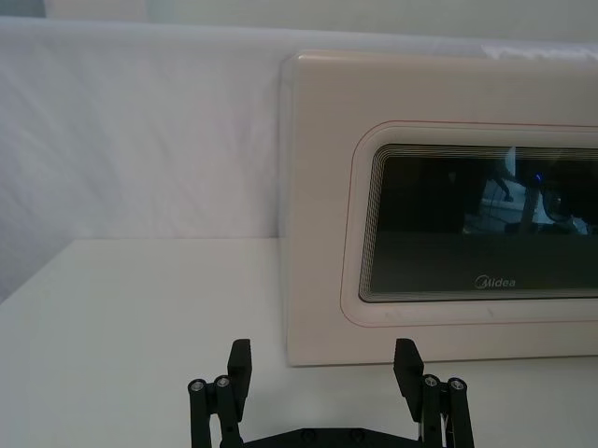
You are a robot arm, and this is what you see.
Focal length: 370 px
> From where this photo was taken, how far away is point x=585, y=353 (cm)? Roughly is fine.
Approx. 34cm.
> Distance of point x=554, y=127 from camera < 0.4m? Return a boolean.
True
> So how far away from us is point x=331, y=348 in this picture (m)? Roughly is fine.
Approx. 0.31m.
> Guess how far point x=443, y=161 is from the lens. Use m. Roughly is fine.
Approx. 0.25m.
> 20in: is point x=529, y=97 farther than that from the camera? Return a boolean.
False
